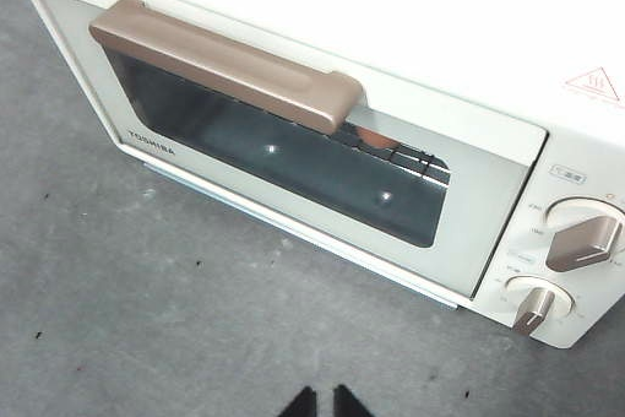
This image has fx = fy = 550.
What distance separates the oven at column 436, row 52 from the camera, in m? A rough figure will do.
0.23 metres

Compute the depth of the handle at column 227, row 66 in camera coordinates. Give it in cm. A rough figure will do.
25 centimetres

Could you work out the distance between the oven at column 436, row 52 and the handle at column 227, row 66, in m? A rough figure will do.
0.09 metres

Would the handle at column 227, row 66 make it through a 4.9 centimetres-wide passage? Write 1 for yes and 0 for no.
1

